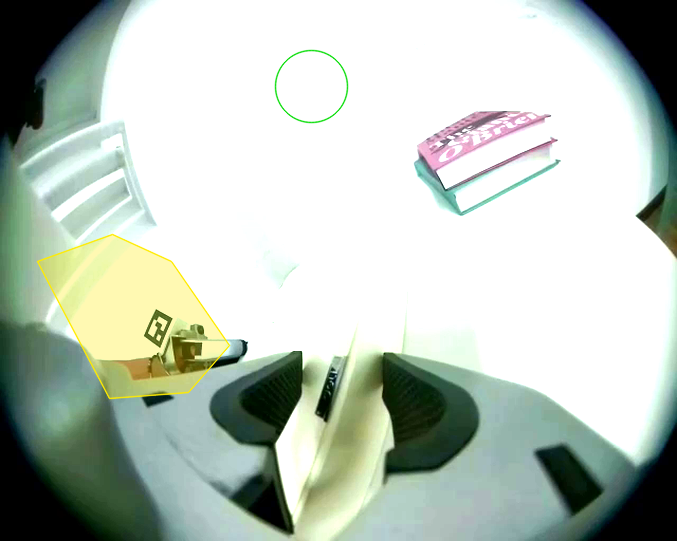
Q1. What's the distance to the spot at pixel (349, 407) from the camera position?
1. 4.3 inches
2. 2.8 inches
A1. 2. 2.8 inches

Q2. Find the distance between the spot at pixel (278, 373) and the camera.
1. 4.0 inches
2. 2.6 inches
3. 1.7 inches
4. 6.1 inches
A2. 2. 2.6 inches

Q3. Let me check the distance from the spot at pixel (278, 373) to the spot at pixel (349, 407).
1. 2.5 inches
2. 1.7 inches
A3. 2. 1.7 inches

